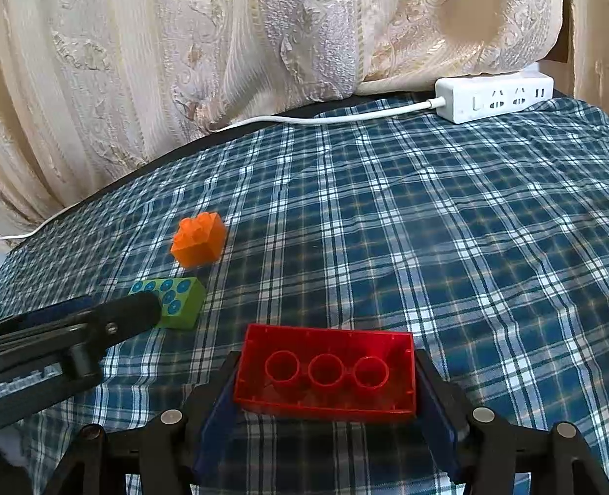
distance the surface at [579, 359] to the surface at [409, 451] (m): 0.090
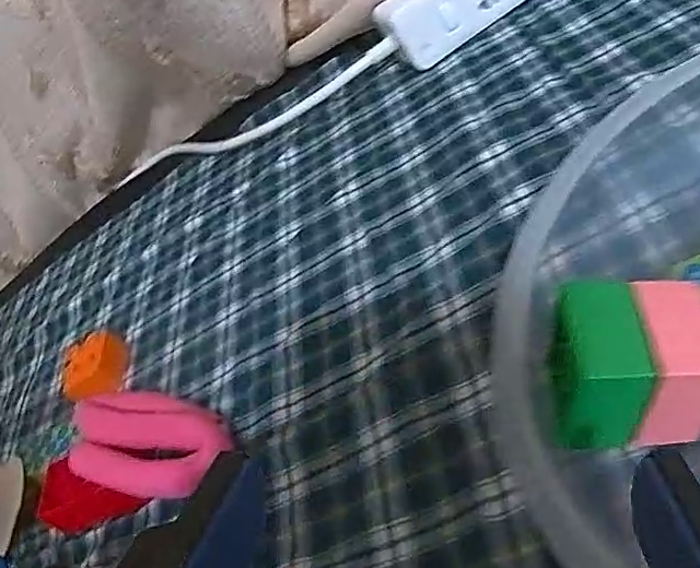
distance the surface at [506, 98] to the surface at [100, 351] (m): 0.255
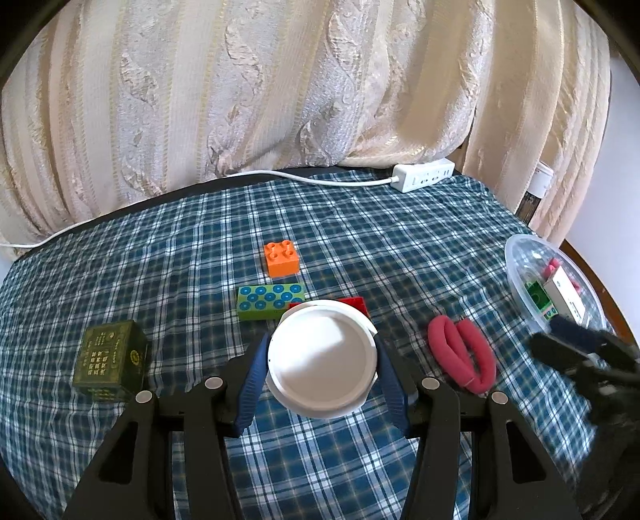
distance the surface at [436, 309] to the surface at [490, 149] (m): 0.540
